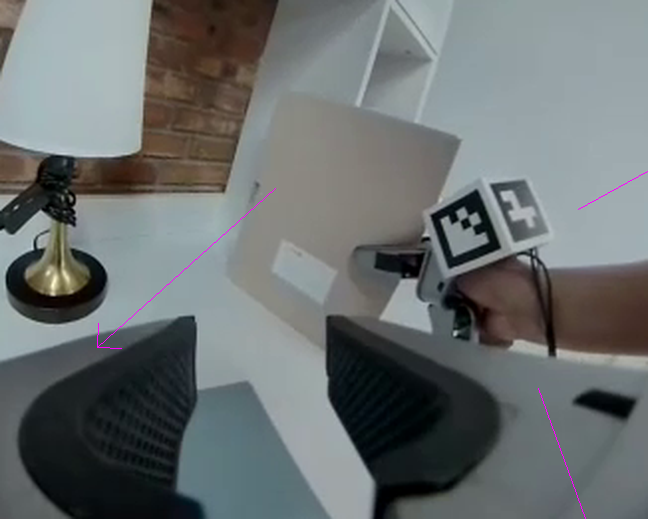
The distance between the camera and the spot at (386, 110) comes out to 63.7 cm.
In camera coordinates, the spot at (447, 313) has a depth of 29.5 cm.
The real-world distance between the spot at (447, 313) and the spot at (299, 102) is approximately 31.2 cm.
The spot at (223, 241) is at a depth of 59.1 cm.
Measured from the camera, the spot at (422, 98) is 59.5 cm away.
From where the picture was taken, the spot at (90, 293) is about 31.0 cm away.
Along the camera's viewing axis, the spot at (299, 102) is 37.0 cm out.
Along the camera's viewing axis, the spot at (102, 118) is 18.6 cm out.
